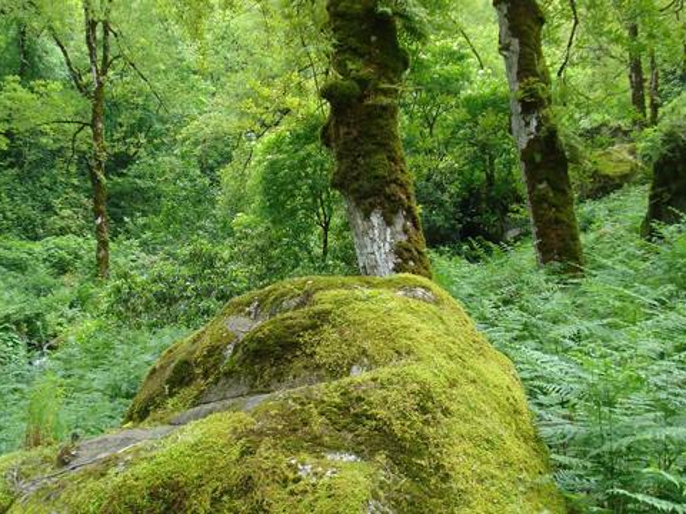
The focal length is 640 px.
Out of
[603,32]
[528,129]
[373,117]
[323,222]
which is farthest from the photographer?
[323,222]

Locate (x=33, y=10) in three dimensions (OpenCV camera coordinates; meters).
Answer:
(-8.80, -7.01, 17.83)

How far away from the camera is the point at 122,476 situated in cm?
215

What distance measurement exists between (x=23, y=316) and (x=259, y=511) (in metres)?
14.9

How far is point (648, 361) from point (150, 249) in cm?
2065

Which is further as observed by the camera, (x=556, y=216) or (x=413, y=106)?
(x=413, y=106)

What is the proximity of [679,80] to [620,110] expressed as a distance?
2074 centimetres

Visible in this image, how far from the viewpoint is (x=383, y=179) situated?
604 centimetres

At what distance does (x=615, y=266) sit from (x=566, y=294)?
113 centimetres

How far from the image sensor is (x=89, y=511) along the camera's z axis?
209cm

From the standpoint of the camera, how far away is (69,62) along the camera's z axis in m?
19.4

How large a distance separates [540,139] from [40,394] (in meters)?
6.42

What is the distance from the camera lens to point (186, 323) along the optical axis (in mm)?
10562

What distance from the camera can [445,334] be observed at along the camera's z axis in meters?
2.95

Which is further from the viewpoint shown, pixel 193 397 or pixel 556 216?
pixel 556 216

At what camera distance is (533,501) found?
2.17 meters

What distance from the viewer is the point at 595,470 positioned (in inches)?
96.6

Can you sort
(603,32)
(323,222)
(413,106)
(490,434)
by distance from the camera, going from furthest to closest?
(413,106)
(323,222)
(603,32)
(490,434)

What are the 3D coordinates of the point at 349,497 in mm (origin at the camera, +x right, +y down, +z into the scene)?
(18, 708, 1882)

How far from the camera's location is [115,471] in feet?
7.30

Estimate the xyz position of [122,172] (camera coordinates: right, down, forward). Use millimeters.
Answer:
(-10768, -4147, 30739)

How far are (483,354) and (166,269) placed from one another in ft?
29.0
